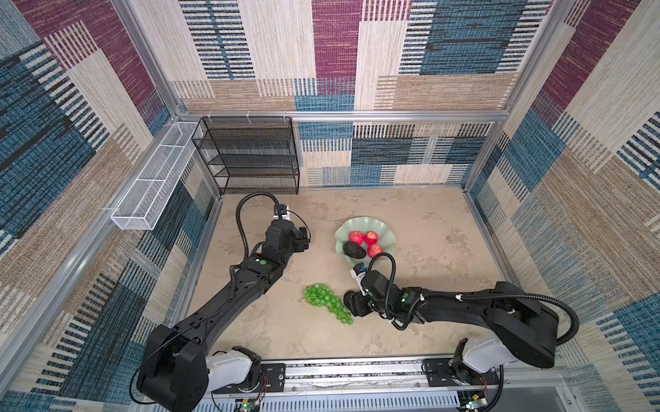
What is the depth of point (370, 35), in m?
0.774
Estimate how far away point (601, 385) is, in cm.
66.3
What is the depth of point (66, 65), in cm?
56.1
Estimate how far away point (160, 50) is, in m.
0.801
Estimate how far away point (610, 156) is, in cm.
61.8
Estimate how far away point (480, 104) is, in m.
0.963
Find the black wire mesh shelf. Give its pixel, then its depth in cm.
(243, 155), 112.1 cm
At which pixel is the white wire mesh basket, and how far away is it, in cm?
(140, 209), 71.3 cm
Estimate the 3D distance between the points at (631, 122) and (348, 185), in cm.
91.0
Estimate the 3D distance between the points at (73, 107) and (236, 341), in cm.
73.6
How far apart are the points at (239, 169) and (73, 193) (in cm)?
65.0
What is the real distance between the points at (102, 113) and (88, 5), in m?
0.246
